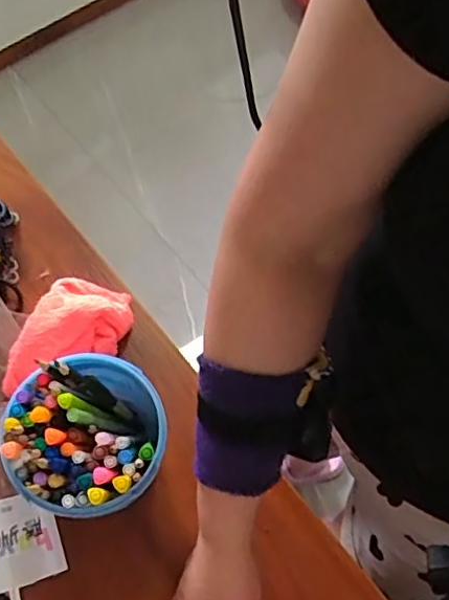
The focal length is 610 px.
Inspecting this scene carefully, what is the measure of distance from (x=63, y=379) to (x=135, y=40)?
1.766 m

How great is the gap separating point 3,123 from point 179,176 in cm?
72.9

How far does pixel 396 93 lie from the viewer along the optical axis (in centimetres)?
28.2

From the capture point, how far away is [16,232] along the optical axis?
694mm

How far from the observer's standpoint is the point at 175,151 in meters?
2.376

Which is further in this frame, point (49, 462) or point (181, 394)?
point (181, 394)

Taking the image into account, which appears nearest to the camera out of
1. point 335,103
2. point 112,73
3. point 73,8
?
point 335,103

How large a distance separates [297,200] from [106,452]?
25.9 cm

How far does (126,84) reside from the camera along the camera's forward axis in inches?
83.07

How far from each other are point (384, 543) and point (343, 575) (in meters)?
0.122

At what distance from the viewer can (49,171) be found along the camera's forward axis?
6.905 feet

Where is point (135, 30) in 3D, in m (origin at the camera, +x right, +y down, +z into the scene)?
(-0.281, -0.836, 2.005)

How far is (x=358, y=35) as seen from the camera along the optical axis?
279 millimetres

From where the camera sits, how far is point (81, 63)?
6.409 feet

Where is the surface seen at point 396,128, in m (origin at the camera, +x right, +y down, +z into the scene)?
(0.079, -0.078, 0.295)

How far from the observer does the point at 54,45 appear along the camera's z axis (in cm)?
185.4

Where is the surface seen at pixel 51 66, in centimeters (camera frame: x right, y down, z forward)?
(-51.8, -69.2, 189.2)

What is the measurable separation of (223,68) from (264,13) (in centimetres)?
23.9

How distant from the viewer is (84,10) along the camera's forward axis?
1842mm

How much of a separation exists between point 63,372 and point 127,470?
99 millimetres

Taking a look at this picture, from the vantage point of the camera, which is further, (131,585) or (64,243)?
(64,243)

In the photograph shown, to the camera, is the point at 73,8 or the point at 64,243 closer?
the point at 64,243

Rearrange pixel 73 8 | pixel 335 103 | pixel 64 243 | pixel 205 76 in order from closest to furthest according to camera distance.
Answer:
pixel 335 103, pixel 64 243, pixel 73 8, pixel 205 76
